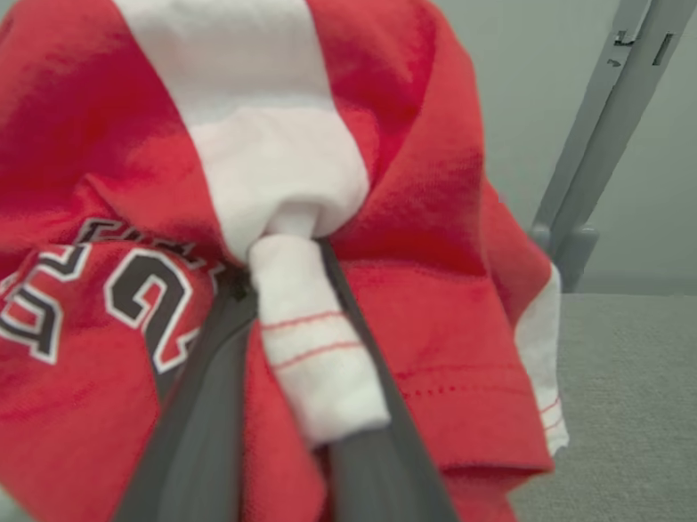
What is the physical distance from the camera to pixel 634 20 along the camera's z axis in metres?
0.466

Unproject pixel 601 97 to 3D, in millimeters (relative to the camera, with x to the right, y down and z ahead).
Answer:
(283, -186, 523)

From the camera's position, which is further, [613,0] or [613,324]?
[613,0]

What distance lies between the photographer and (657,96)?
529 mm

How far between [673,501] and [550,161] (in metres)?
0.409

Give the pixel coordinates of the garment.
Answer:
(76,141)

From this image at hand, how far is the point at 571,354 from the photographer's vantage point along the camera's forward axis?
0.333m

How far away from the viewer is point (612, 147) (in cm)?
57.2

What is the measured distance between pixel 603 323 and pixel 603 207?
332 millimetres

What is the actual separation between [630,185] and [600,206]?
4.2 centimetres

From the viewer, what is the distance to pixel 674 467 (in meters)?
0.275

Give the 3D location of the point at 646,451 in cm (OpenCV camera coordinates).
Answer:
(16.8, 10.8, 28.0)

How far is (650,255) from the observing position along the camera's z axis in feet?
2.290

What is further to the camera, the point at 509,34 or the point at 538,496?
the point at 509,34

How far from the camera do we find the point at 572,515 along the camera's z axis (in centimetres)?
25.0

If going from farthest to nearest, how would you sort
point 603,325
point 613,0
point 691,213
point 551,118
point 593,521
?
point 691,213, point 551,118, point 613,0, point 603,325, point 593,521

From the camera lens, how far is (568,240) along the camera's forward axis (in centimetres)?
67.1

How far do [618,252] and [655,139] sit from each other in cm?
18.4
